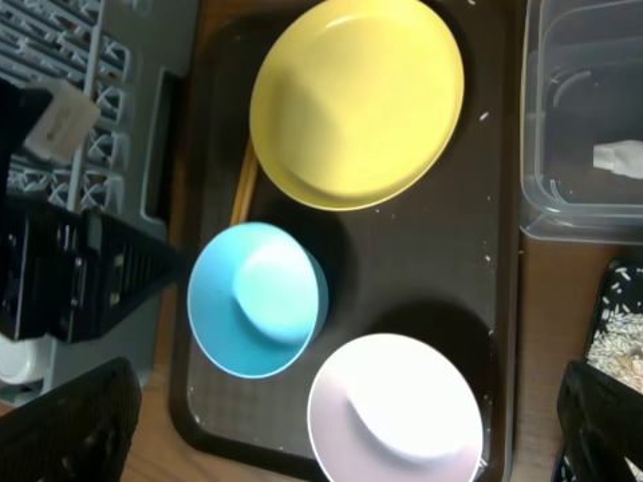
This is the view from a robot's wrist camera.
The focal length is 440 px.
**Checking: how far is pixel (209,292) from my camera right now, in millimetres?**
374 millimetres

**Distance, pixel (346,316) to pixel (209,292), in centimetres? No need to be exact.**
12 centimetres

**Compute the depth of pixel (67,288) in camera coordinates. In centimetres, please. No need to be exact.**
23 centimetres

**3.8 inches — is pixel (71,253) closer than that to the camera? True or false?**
False

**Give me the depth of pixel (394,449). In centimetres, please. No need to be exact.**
32 centimetres

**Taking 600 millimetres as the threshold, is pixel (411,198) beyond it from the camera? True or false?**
False

